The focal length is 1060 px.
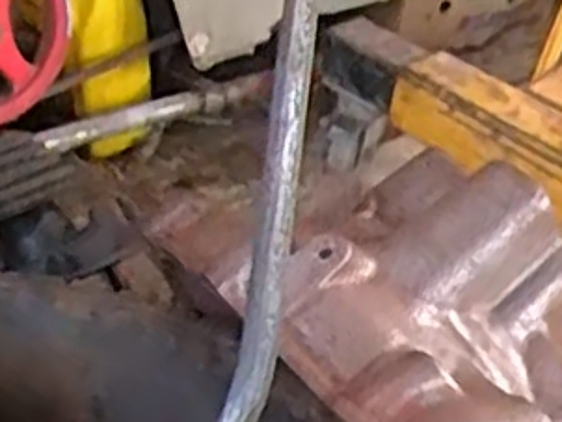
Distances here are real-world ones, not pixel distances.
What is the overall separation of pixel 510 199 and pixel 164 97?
2.127 ft

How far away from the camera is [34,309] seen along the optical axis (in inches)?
31.10

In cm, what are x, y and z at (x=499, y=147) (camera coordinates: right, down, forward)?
(21.7, -6.2, 108.5)

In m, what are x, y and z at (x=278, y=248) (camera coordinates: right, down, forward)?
(-0.001, 0.017, 0.478)

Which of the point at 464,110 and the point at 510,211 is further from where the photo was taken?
the point at 464,110

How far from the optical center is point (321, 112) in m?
1.295

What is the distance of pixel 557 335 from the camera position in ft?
2.064

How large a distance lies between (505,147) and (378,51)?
20.8 cm

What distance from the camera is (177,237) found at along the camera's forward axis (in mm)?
671

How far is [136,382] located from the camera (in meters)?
0.745

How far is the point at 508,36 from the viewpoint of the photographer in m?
1.564

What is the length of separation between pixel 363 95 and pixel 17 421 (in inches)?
25.50

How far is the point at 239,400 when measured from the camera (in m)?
0.494

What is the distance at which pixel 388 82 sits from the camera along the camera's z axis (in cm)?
122.5

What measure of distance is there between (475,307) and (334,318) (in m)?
0.094

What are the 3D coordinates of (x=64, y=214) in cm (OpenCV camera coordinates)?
(-18.9, 0.3, 90.8)

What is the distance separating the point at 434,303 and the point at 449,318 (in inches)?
0.47

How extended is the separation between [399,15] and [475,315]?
0.853 m

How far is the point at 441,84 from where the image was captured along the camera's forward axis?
1136 millimetres
